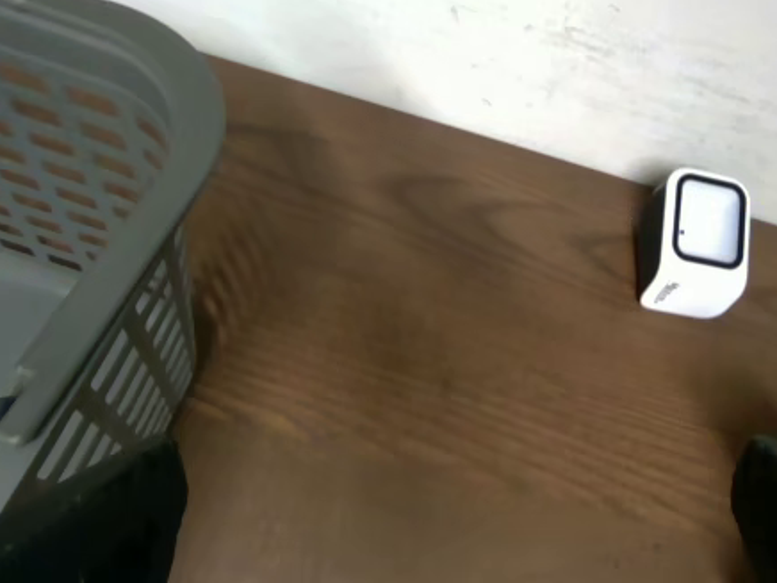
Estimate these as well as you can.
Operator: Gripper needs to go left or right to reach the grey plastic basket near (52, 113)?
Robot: left
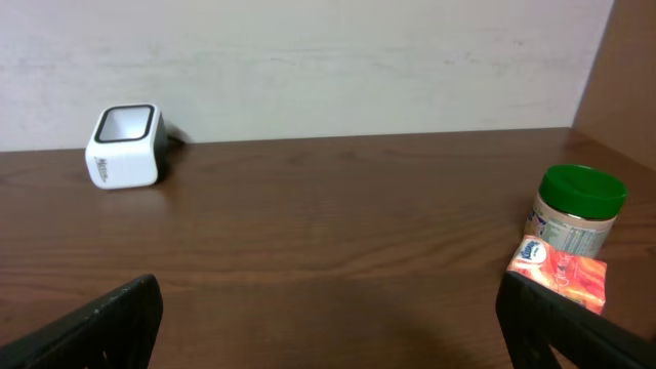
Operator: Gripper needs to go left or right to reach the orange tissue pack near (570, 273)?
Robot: right
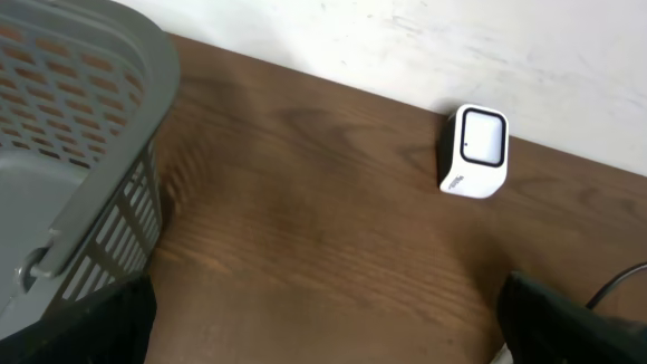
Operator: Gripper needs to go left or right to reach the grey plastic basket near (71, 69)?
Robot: left
